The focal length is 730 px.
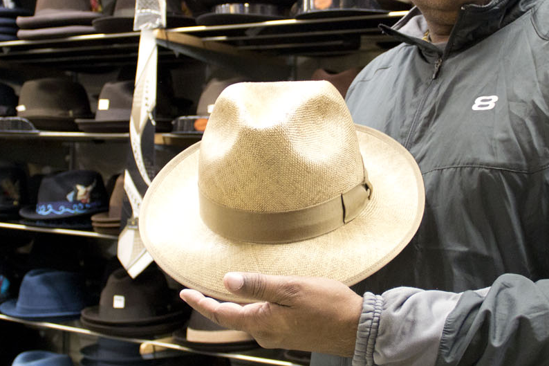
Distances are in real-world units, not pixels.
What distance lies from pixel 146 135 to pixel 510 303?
1.97 metres

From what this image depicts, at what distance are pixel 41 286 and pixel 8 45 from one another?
1.08 m

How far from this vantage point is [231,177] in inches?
41.6

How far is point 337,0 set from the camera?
2.30m

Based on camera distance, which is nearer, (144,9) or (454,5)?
(454,5)

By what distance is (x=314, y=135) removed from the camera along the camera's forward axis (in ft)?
3.49

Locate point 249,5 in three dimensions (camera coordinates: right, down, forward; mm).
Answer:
(-90, -635, 2568)

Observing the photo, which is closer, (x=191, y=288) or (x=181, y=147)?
(x=191, y=288)

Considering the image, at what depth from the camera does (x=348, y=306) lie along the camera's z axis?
933mm

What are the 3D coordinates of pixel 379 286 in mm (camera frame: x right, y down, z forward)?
(179, 172, 1249)

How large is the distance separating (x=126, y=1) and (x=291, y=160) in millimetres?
2172

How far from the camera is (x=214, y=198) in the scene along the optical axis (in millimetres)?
1080

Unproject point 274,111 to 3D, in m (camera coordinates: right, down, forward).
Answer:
(0.00, -0.11, 1.09)

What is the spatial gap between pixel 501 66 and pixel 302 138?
362mm

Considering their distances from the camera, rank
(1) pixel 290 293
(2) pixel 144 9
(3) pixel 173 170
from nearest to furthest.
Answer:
1. (1) pixel 290 293
2. (3) pixel 173 170
3. (2) pixel 144 9

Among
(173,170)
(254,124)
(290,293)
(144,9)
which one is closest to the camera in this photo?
(290,293)

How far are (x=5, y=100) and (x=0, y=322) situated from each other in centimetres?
112

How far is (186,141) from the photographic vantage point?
2.92 m

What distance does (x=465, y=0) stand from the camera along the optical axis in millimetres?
1212

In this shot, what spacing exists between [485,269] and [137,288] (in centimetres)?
206

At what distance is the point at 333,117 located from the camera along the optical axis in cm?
109

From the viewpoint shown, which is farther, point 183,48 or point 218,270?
point 183,48

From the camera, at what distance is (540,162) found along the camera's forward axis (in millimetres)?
1065
